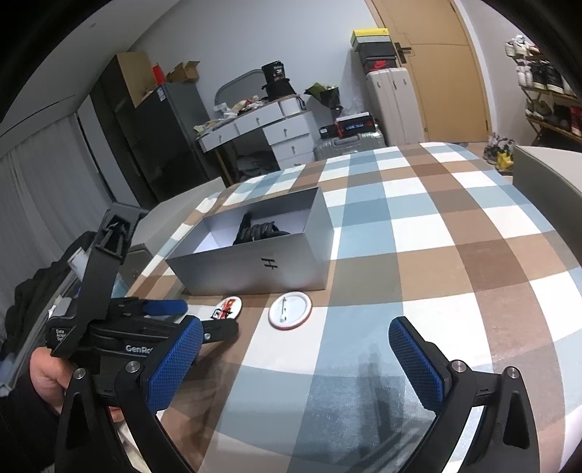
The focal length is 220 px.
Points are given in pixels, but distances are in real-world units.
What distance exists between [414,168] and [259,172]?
174.9 cm

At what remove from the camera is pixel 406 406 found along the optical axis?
3.93 inches

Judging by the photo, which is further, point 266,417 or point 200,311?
point 200,311

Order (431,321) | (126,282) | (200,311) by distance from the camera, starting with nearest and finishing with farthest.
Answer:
(431,321) < (200,311) < (126,282)

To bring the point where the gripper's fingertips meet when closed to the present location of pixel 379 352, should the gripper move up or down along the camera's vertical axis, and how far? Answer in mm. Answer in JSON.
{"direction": "down", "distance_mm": 33}

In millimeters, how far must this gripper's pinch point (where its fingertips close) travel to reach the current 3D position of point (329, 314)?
59

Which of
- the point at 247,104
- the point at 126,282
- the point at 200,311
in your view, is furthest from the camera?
the point at 247,104

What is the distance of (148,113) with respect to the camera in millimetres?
1490

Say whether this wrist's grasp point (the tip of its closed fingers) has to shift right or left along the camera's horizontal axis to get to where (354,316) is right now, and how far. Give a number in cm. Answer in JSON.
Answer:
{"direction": "right", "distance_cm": 4.4}

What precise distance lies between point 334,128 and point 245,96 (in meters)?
1.012

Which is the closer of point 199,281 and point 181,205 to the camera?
point 199,281

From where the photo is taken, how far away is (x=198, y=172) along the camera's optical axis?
1.831 m

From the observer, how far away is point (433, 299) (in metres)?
0.152

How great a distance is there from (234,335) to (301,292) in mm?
75

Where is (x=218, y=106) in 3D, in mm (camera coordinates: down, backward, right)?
(-1249, -1530, -672)

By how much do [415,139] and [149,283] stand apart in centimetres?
166.4

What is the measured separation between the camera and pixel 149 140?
1694mm

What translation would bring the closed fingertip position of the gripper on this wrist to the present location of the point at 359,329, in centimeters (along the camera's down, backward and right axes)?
(2.2, -2.9, 4.6)

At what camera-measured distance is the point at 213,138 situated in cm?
163.2

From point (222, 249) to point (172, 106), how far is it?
2069mm

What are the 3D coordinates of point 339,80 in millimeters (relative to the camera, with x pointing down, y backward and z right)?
(-1490, -1489, 368)

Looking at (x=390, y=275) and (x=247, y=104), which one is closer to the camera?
(x=390, y=275)

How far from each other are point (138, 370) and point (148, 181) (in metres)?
2.742

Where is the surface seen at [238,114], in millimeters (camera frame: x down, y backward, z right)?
(-1137, -1538, -482)

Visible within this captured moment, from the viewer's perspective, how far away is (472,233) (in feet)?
0.605

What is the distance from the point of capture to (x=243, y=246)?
0.630 feet

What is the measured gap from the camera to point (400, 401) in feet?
0.342
